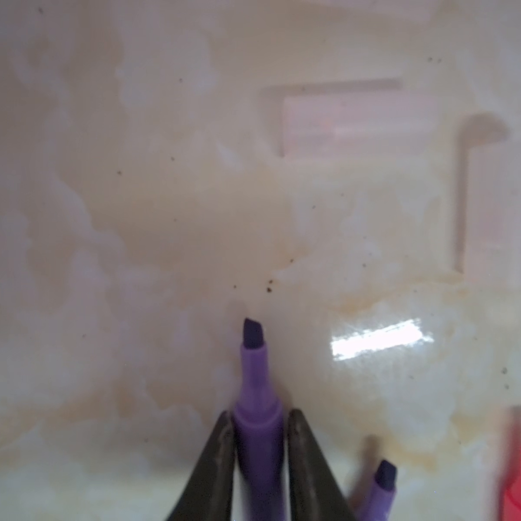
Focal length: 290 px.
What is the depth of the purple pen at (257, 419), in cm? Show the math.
Real span ≈ 1.4 cm
Opposite edges: (234, 420), (283, 419)
Span in the image = sqrt((283 - 234)^2 + (420 - 419)^2) = 49 px
Depth = focal length * real span / span in the image = 290 * 1.4 / 49 = 8.3 cm
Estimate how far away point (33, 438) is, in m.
0.095
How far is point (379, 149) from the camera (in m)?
0.081
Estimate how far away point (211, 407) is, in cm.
9.5
